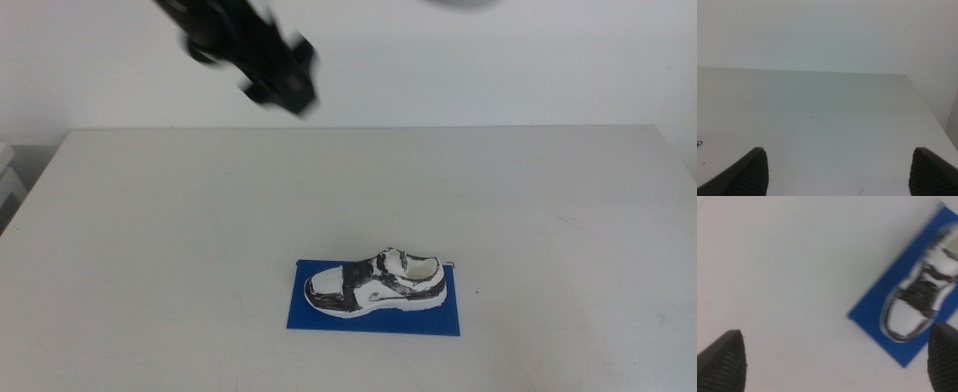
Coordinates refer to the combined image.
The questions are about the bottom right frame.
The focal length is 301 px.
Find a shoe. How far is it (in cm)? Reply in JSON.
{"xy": [926, 282], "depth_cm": 33.4}
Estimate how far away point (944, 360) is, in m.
0.10
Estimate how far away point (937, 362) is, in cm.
11.1
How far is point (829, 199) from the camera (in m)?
0.44
